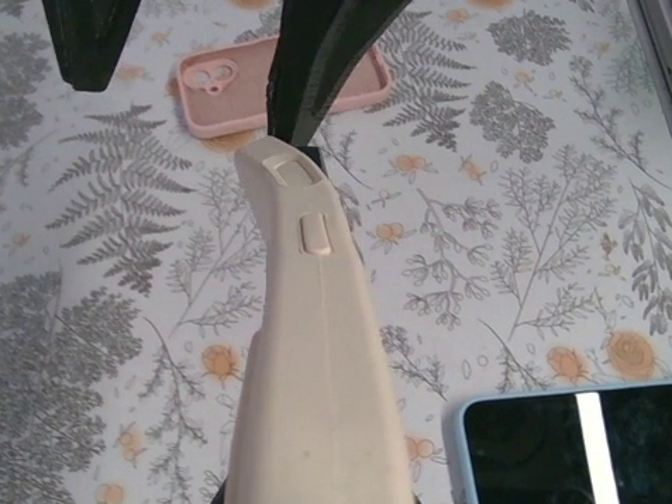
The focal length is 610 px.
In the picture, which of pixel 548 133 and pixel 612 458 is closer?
pixel 612 458

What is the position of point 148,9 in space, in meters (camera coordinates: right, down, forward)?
(-0.155, -0.200, 0.497)

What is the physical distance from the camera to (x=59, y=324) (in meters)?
0.365

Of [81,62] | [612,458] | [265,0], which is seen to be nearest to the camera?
[81,62]

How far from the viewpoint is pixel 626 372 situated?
0.361m

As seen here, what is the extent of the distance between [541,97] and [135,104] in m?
0.300

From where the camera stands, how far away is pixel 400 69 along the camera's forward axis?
470mm

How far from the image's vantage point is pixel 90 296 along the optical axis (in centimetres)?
37.4

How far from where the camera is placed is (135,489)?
12.62 inches

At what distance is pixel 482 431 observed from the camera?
0.332m

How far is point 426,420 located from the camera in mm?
344

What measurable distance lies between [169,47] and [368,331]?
0.459m

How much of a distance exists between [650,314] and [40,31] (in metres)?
0.493

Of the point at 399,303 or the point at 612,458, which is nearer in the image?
the point at 612,458

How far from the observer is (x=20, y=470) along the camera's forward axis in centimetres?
32.3

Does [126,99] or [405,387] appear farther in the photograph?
[126,99]

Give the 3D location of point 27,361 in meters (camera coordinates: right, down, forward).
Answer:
(-0.185, 0.065, 0.353)

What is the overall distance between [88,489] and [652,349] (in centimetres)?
33.3

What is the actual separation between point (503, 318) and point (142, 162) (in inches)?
10.37

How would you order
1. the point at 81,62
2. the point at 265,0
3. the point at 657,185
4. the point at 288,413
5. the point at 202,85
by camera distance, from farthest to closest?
the point at 265,0
the point at 202,85
the point at 657,185
the point at 81,62
the point at 288,413

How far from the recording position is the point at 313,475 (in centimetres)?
5.8

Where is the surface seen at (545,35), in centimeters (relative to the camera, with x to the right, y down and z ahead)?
(16.4, -17.0, 49.1)

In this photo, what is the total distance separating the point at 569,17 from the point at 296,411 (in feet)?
1.707
